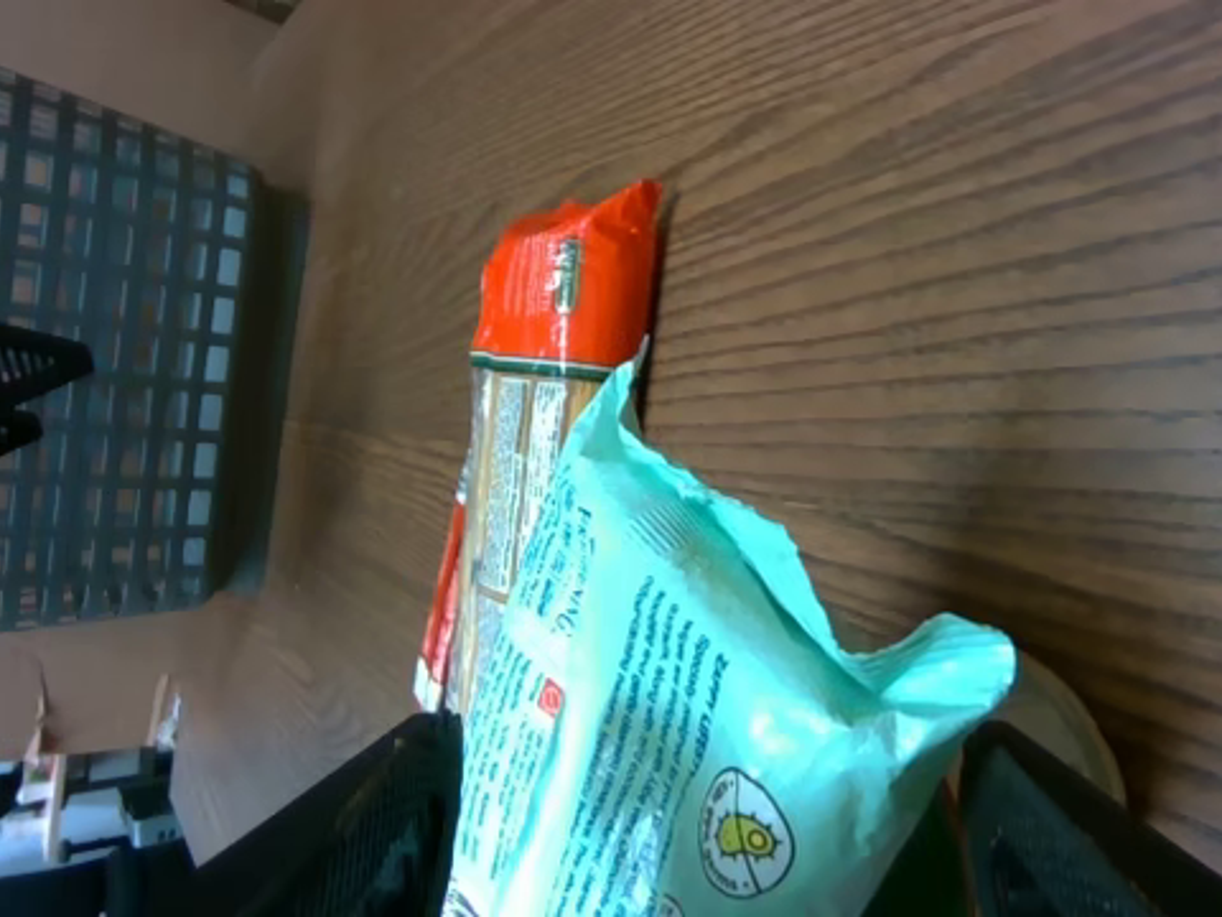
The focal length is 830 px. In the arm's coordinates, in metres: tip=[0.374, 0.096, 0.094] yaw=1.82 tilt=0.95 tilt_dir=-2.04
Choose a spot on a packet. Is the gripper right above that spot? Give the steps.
Packet: at (793, 742)
Where the gripper would land: (1065, 685)
Gap right in the image ≈ 0.017 m, ignoring height (the point only appears left of the landing spot because of the viewpoint)
Gap up in the image ≈ 0.004 m
Image right, in the arm's axes = (cos(yaw), sin(yaw)) = (cos(1.82), sin(1.82)) = (-0.247, 0.969)
Image up, in the arm's axes = (-sin(yaw), cos(yaw)) = (-0.969, -0.247)
Move = gap right × image right + gap up × image up = 0.017 × (-0.247, 0.969) + 0.004 × (-0.969, -0.247) = (-0.008, 0.015) m
Goal = tip + move = (0.374, 0.096) + (-0.008, 0.015) = (0.366, 0.111) m
Length of the move = √((-0.008)² + 0.015²) = 0.017 m
Lined up (within 0.02 m)? 0.017 < 0.02, so yes
